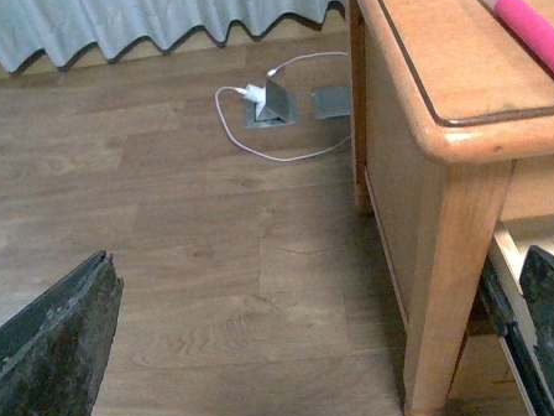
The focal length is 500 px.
hmm, the pink marker... left of my hand or right?
right
What's the approach distance from the fingertips to the pink marker in cm? Digits only.
19.8
